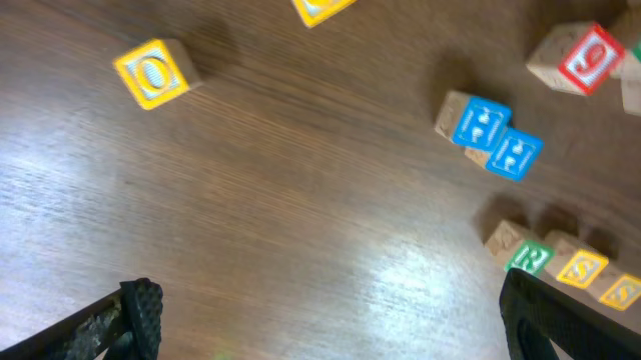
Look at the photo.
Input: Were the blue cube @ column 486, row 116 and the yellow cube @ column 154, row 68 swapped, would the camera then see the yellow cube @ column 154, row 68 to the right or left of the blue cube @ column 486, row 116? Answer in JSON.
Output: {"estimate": "right"}
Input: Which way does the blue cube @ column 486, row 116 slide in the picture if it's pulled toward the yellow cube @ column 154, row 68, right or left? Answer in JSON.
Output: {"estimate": "left"}
